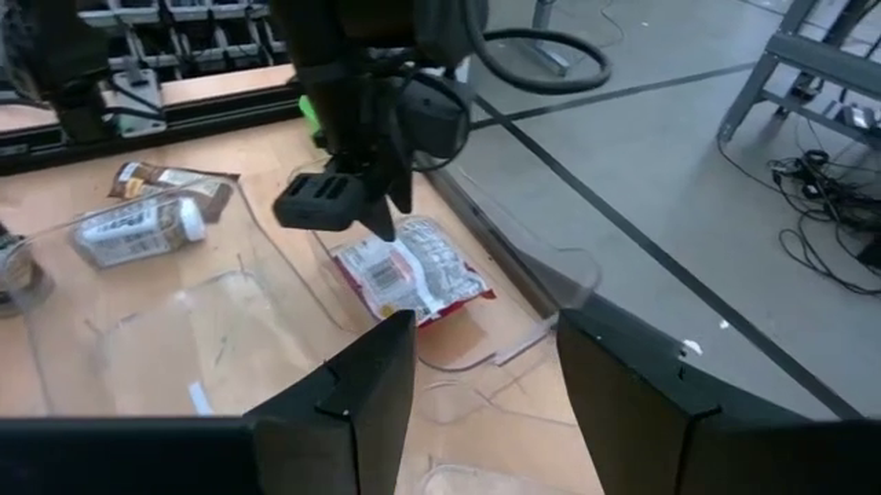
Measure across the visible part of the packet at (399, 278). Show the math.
Physical span ≈ 10.2 cm
Opposite edges: (359, 296), (459, 254)
Span in the image = √((459 − 359)² + (296 − 254)²) = 108 px
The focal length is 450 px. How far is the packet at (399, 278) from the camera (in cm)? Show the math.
Depth = focal length × physical span / span in the image = 450 × 10.2 / 108 = 42.5 cm
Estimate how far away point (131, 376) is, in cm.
36.9
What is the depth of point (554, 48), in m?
3.03
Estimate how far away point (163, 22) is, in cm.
180.8
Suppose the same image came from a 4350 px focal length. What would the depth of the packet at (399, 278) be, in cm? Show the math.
Depth = focal length × physical span / span in the image = 4350 × 10.2 / 108 = 410.8 cm
